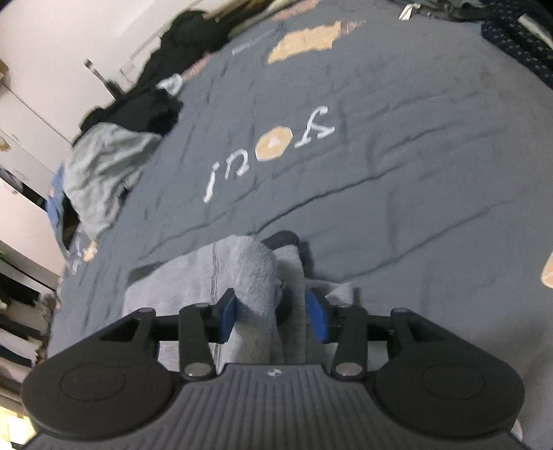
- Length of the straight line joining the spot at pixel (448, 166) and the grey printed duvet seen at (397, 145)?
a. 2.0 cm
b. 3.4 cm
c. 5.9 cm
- c
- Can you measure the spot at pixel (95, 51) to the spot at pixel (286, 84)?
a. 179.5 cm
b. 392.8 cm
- a
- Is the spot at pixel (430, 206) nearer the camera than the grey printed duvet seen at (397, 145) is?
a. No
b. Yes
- b
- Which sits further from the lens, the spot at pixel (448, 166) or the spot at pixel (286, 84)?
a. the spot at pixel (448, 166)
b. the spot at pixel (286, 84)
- b
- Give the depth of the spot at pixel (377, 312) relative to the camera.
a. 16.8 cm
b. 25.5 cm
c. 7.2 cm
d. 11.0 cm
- a
